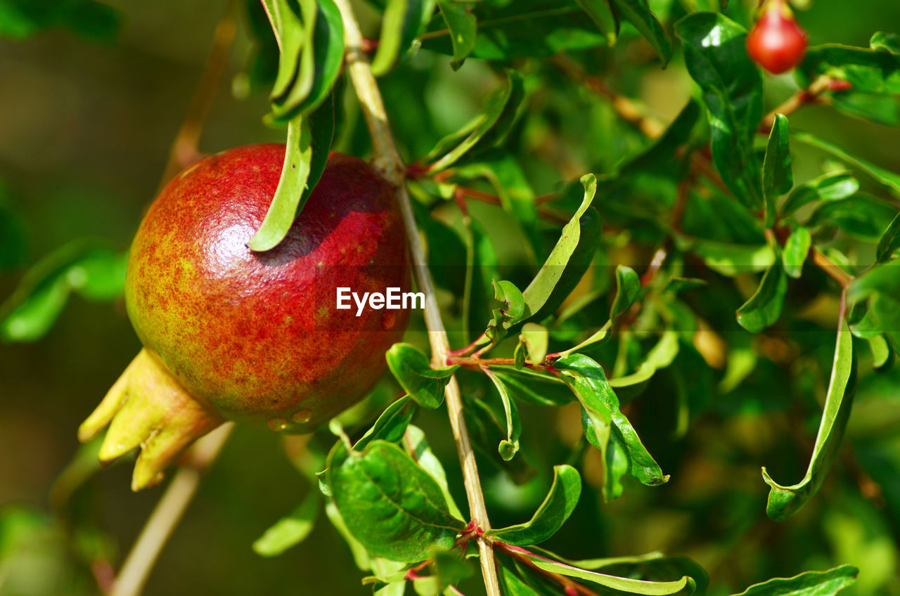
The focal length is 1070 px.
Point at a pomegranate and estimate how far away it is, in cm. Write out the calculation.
Pixel: (252, 306)
Edges: (103, 460), (376, 173)
Apparent span = √((376 − 103)² + (460 − 173)²) = 396 px
Real span ≈ 10.4 cm
Distance from the camera = focal length × real span ÷ apparent span = 1070 × 10.4 ÷ 396 = 28.1 cm
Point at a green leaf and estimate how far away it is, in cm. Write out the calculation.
Pixel: (825, 435)
Edges: (782, 519), (849, 329)
Apparent span = √((849 − 782)² + (519 − 329)²) = 201 px
Real span ≈ 5.2 cm
Distance from the camera = focal length × real span ÷ apparent span = 1070 × 5.2 ÷ 201 = 27.7 cm
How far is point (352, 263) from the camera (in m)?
0.280
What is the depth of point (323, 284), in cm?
27.5
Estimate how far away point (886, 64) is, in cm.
31.8
